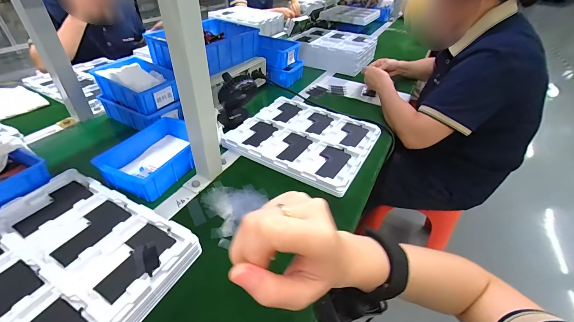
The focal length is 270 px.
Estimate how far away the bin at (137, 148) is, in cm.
56.2
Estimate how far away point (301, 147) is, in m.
0.662
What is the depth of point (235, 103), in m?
0.652
